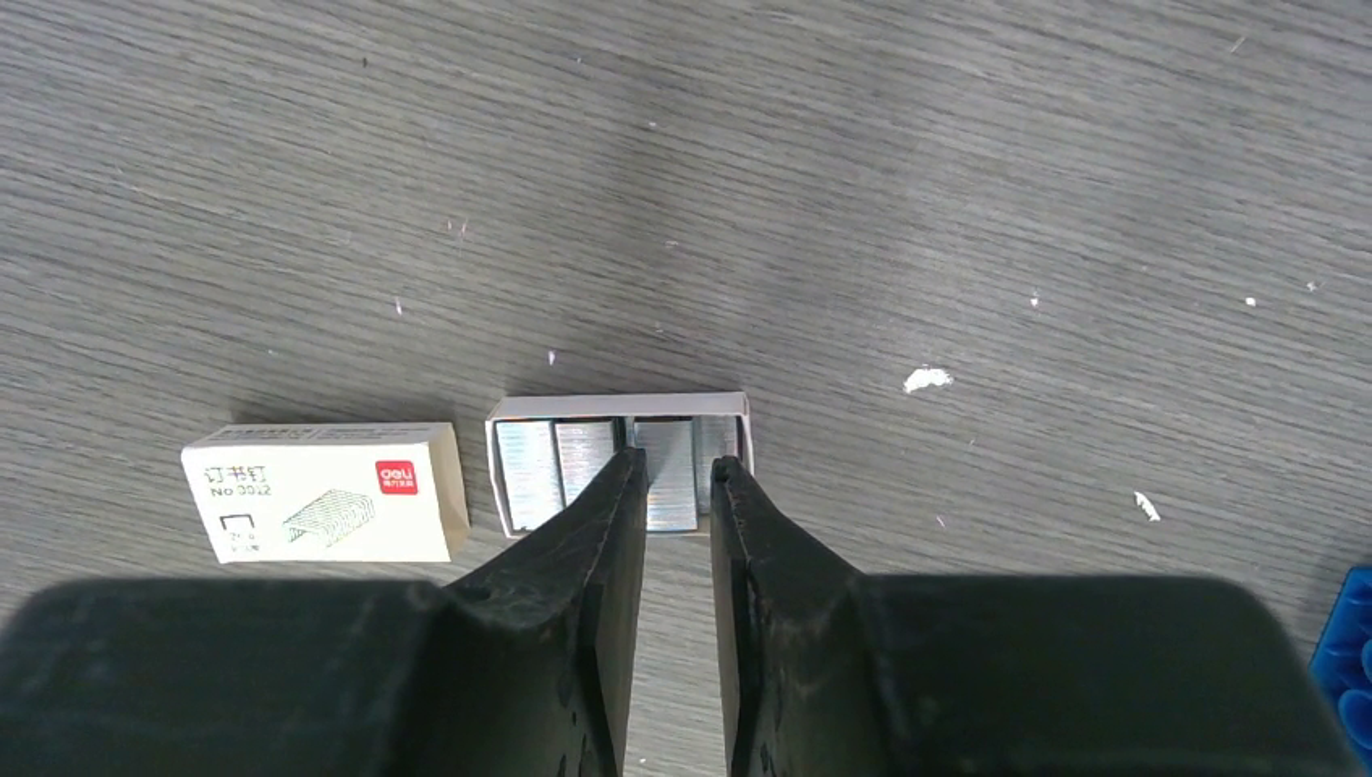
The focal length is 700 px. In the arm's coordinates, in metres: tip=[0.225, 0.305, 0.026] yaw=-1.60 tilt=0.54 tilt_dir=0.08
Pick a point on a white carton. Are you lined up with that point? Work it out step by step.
White carton: at (330, 492)
Where the gripper would land: (677, 458)
Gap right in the image ≈ -0.076 m
Gap up in the image ≈ -0.007 m
Image right, in the arm's axes = (cos(yaw), sin(yaw)) = (cos(-1.60), sin(-1.60)) = (-0.029, -1.000)
Image up, in the arm's axes = (-sin(yaw), cos(yaw)) = (1.000, -0.029)
Move = gap right × image right + gap up × image up = -0.076 × (-0.029, -1.000) + (-0.007) × (1.000, -0.029) = (-0.005, 0.076) m
Goal = tip + move = (0.225, 0.305) + (-0.005, 0.076) = (0.220, 0.381) m
Length of the move = √((-0.005)² + 0.076²) = 0.076 m
Lined up (within 0.02 m)? 0.076 ≥ 0.02, so no
